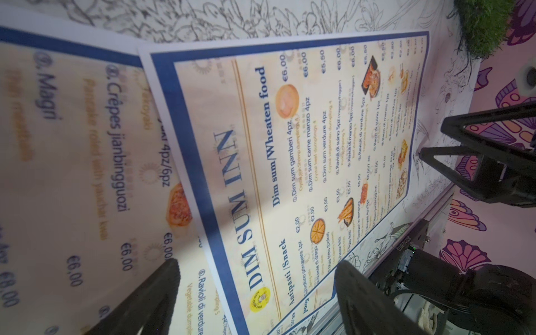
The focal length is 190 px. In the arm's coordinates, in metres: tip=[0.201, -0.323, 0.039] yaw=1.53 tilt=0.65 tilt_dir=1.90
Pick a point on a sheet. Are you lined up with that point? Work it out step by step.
Sheet: pixel (289, 119)
Going straight down, the gripper lands at: (232, 239)
Offset right in the image ~ 0.044 m
Offset up in the image ~ 0.069 m
Image right, in the arm's axes = (cos(yaw), sin(yaw)) = (cos(1.53), sin(1.53)) = (0.041, 0.999)
Image up, in the arm's axes = (-sin(yaw), cos(yaw)) = (-0.999, 0.041)
Move = offset right * image right + offset up * image up = 0.044 * (0.041, 0.999) + 0.069 * (-0.999, 0.041) = (-0.067, 0.047) m
New position = tip + move = (0.201, -0.323) + (-0.067, 0.047) = (0.134, -0.276) m
Distance to move = sqrt((-0.067)**2 + 0.047**2) = 0.082 m
Lined up (within 0.02 m)? 0.082 >= 0.02, so no
